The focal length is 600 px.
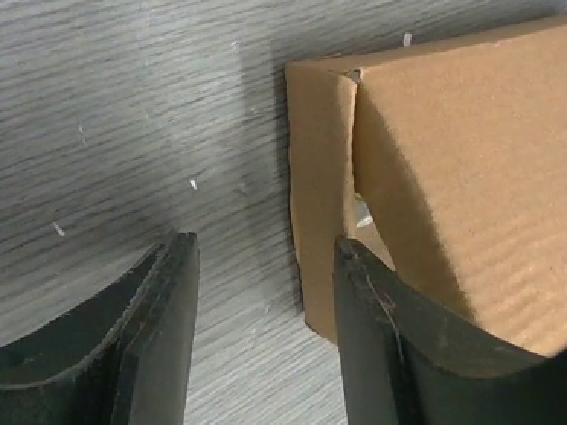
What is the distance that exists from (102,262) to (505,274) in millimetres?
94

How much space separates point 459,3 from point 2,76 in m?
0.14

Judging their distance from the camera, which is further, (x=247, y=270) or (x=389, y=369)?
(x=247, y=270)

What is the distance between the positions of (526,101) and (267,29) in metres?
0.07

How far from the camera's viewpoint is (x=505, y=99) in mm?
154

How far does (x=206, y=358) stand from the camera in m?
0.17

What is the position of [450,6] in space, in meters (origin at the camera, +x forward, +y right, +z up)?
(0.186, 0.053, 0.065)

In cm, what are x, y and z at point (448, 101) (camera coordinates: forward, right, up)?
(14.6, 4.1, 2.7)

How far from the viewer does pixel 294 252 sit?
0.18m

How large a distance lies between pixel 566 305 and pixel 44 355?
116 mm

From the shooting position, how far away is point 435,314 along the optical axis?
3.66 inches

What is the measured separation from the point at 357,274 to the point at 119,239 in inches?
2.50

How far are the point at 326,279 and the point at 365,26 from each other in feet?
0.24

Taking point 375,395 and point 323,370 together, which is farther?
point 323,370

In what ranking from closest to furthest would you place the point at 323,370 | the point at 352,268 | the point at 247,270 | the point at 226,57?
the point at 352,268
the point at 226,57
the point at 247,270
the point at 323,370

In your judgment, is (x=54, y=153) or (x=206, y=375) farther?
(x=206, y=375)

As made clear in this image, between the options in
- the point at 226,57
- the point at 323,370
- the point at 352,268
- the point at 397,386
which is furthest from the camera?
the point at 323,370

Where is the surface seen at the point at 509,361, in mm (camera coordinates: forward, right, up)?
(72, 27, -18)

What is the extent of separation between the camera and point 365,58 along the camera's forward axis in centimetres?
15.3

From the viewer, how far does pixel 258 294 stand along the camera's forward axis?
0.18 m

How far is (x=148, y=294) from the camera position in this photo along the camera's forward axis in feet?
0.33

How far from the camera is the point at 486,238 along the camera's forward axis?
137mm

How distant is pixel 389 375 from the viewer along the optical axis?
0.253ft
